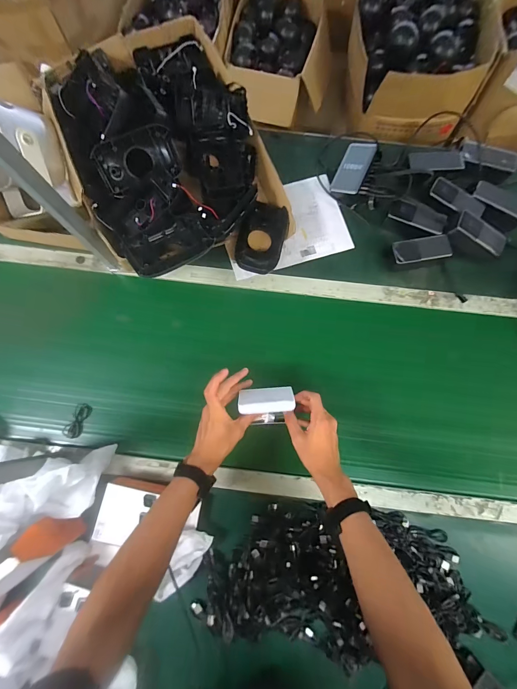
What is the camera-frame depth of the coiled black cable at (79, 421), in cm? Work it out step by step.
Edges: (88, 404), (68, 438)
Real span across the line of sight ≈ 8.5 cm
Span in the image = sqrt((88 - 68)^2 + (438 - 404)^2) = 39 px
Focal length ≈ 310 px
Depth = focal length * real span / span in the image = 310 * 8.5 / 39 = 67.6 cm
